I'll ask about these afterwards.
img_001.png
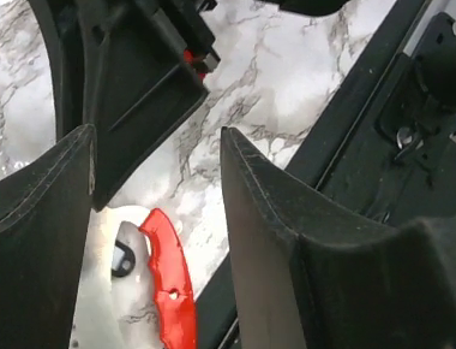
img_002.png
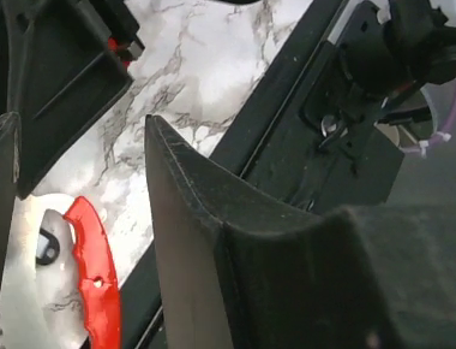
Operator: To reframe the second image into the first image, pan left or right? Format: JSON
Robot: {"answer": "left"}
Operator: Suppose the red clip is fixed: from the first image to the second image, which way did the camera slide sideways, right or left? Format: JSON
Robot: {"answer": "right"}
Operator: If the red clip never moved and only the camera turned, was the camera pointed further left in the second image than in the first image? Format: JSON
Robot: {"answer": "no"}
